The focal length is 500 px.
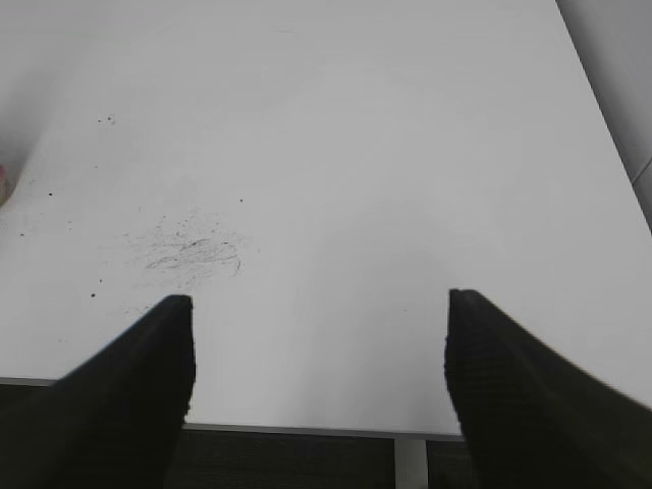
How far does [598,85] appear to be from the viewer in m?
0.57

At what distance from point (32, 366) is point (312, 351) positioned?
0.20 m

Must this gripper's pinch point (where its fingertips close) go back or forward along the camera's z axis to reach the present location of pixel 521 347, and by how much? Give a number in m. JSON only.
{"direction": "back", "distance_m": 0.031}

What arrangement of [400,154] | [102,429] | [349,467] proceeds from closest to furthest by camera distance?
1. [102,429]
2. [400,154]
3. [349,467]

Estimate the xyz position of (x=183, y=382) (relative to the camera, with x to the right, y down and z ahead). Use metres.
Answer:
(-0.032, 0.034, 0.110)

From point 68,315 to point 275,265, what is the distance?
0.16 meters

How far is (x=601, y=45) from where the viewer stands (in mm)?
575

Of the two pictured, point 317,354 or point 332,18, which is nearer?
point 317,354

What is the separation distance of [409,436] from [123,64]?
46.8 centimetres

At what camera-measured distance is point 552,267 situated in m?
0.40

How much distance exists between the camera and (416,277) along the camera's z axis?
1.296ft

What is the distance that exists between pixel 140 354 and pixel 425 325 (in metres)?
0.31

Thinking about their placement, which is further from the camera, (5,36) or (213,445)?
(213,445)

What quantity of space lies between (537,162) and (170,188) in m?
0.34

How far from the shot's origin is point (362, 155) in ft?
1.54

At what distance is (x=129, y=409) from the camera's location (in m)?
0.08

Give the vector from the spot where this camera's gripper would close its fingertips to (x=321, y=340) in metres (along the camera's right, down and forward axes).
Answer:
(-0.004, 0.058, 0.243)

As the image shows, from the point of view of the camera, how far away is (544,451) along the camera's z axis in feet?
0.24

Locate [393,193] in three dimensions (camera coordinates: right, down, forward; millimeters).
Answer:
(58, -29, 444)

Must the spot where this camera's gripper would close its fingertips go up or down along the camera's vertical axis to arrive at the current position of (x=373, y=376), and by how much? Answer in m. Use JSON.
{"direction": "down", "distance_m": 0.079}

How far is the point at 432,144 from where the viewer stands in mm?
479

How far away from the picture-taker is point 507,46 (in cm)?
56.8

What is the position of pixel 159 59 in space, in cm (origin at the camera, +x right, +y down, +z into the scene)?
(-18.5, -18.2, 55.0)

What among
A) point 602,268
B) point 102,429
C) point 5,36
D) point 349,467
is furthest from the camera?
point 349,467

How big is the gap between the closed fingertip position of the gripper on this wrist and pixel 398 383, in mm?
246

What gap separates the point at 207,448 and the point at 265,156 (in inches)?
34.08

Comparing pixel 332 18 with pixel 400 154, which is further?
pixel 332 18
